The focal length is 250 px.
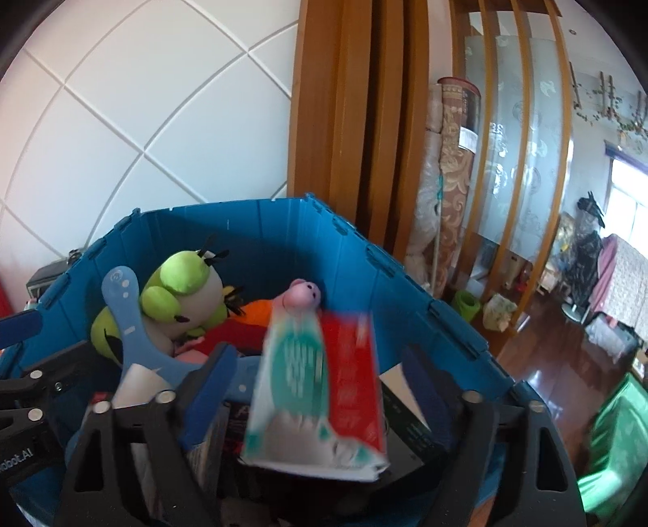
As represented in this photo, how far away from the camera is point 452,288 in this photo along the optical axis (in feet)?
3.838

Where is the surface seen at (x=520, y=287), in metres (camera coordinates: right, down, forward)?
(2.326, 0.120, 2.194)

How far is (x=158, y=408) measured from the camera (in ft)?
0.198

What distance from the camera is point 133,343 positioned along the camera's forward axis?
0.657 ft

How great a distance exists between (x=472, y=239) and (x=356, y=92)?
0.943 metres

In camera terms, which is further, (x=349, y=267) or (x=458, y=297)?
(x=458, y=297)

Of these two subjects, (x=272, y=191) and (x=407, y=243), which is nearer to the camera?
(x=272, y=191)

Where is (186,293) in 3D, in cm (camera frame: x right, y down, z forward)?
(-15.4, 1.9, 26.2)

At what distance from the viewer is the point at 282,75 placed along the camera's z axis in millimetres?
570

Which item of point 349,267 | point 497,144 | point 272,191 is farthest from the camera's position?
point 497,144

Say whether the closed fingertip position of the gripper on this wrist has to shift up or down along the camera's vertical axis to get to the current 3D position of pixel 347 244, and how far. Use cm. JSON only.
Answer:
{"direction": "up", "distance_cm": 7.9}

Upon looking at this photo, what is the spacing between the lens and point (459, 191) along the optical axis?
888mm

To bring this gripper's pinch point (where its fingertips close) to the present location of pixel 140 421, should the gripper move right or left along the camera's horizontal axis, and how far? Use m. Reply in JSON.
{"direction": "left", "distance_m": 0.060}

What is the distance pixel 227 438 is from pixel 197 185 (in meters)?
0.666

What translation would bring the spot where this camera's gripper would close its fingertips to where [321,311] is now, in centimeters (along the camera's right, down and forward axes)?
(0.4, 2.1, 28.3)

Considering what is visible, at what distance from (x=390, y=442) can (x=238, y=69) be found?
0.848 m

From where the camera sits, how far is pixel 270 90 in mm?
584

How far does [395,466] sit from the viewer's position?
151mm

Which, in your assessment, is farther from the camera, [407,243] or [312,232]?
[407,243]

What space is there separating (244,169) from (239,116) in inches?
6.57

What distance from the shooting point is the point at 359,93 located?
1.856 ft

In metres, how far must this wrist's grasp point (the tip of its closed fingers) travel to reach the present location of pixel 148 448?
0.098

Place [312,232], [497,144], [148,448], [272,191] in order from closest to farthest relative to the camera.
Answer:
[148,448]
[312,232]
[272,191]
[497,144]

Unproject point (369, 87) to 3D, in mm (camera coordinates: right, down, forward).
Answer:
(159, -598, 613)

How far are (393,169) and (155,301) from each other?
76.9 centimetres

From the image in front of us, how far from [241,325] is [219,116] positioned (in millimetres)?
592

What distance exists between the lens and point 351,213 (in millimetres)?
761
